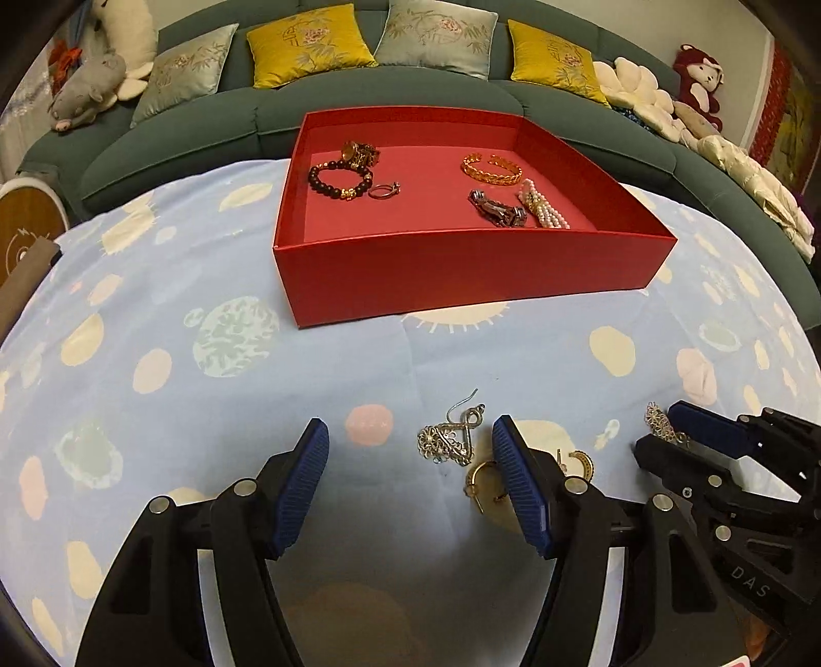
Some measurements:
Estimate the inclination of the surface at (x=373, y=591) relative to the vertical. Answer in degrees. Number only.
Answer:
90
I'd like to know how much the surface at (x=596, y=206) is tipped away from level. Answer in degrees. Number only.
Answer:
90
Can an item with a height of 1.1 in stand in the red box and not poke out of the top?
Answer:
yes
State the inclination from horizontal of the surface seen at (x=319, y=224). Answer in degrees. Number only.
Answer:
3
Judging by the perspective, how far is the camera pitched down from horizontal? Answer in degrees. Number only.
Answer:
53
